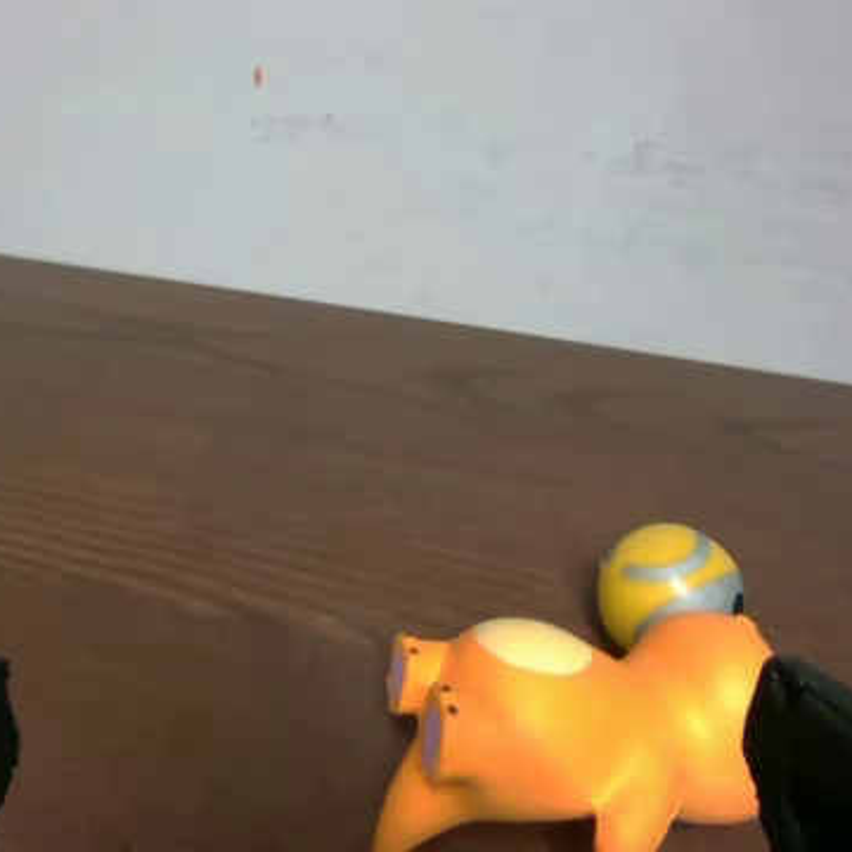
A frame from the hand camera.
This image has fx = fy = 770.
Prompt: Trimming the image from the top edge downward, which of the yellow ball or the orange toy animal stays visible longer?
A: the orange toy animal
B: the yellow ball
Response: A

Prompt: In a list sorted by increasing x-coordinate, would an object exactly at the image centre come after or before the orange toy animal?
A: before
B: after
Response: A

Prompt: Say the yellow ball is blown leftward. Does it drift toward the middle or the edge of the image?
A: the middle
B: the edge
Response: A

